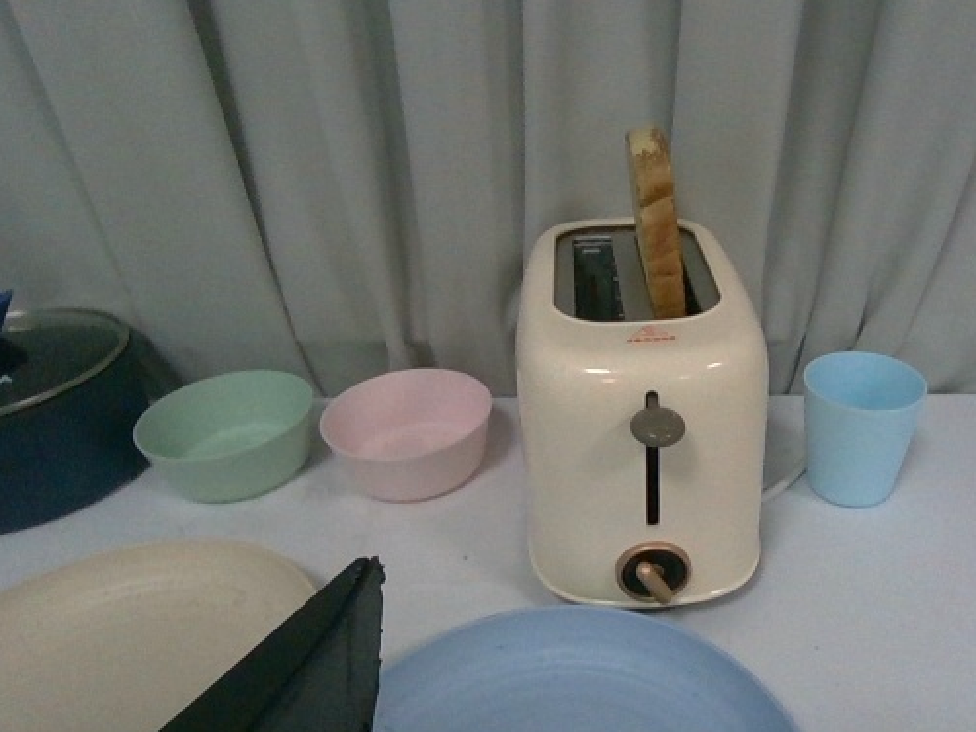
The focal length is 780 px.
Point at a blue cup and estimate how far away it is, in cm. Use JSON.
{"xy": [846, 416], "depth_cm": 47.7}
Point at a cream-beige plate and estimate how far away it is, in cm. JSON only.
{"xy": [104, 643], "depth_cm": 42.1}
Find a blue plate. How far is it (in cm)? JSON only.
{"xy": [555, 725], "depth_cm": 36.9}
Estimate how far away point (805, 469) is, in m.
0.545
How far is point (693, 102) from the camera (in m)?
0.490
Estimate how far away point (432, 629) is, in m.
0.432
